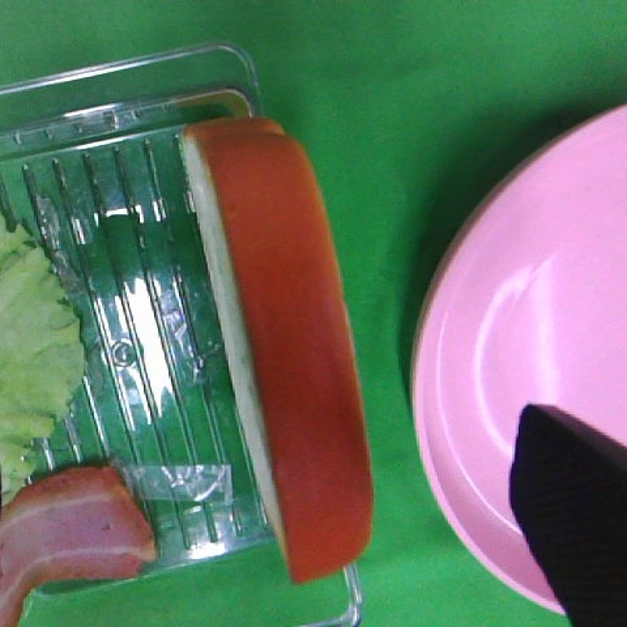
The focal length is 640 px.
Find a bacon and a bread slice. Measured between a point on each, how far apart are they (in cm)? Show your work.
Bacon: at (72, 525), depth ≈ 25.4 cm
Bread slice: at (264, 227), depth ≈ 10.9 cm
Gap across the image ≈ 12.7 cm
Depth gap = 25.4 − 10.9 = 14.5 cm
Straight-line distance = √(gap across the image² + depth gap²) = √(12.7² + 14.5²) = 19.3 cm
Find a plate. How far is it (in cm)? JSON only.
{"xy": [549, 310], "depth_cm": 24.9}
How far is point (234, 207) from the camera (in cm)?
11.0
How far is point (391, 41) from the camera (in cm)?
23.1
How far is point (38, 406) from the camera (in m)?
0.240
